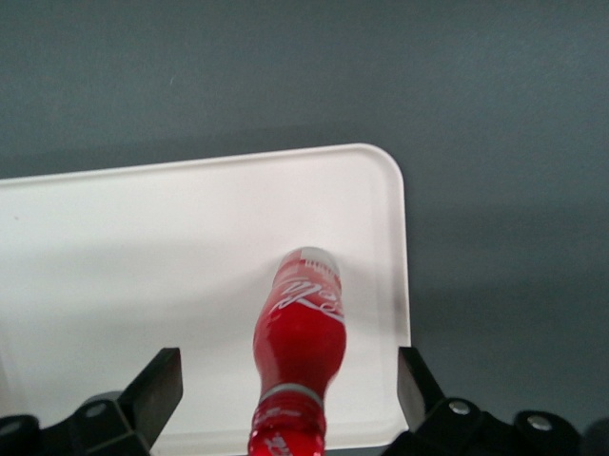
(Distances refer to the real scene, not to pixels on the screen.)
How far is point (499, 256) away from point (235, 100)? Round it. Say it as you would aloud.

twenty-five centimetres

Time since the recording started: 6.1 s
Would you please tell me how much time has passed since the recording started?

6.1 seconds have passed since the recording started.

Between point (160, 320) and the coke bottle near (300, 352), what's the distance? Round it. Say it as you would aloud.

twenty centimetres

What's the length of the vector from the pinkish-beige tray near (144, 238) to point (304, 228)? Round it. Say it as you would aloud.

thirteen centimetres

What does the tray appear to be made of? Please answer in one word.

Plastic

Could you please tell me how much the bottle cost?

I can't tell the bottle's price from the photo.

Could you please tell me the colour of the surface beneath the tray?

Dark grey

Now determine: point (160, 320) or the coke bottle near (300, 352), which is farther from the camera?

point (160, 320)

